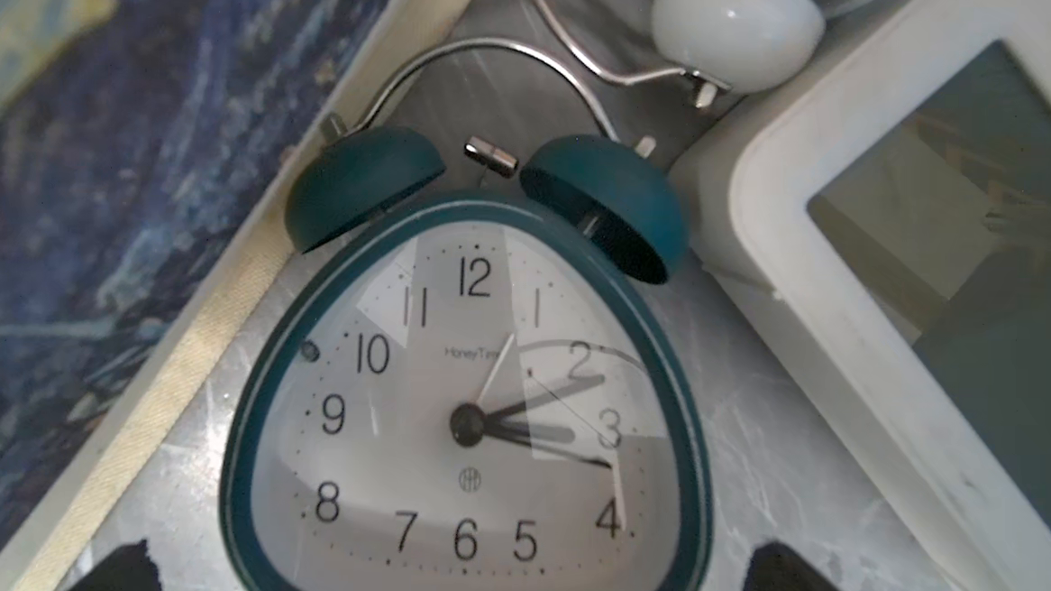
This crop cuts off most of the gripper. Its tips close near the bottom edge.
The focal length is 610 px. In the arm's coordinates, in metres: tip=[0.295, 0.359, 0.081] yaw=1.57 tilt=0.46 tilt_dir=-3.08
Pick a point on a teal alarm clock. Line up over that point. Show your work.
Teal alarm clock: pixel (465, 468)
Spot straight below the gripper: (458, 523)
Gap right in the image ~ 0.001 m
Gap up in the image ~ 0.009 m
Image right, in the arm's axes = (cos(yaw), sin(yaw)) = (cos(1.57), sin(1.57)) = (0.001, 1.000)
Image up, in the arm's axes = (-sin(yaw), cos(yaw)) = (-1.000, 0.001)
Move = gap right * image right + gap up * image up = 0.001 * (0.001, 1.000) + 0.009 * (-1.000, 0.001) = (-0.009, 0.001) m
Target = tip + move = (0.295, 0.359) + (-0.009, 0.001) = (0.286, 0.360) m
Distance to move = sqrt((-0.009)**2 + 0.001**2) = 0.009 m
Lined up to begin with (within 0.02 m)? 0.009 < 0.02, so yes
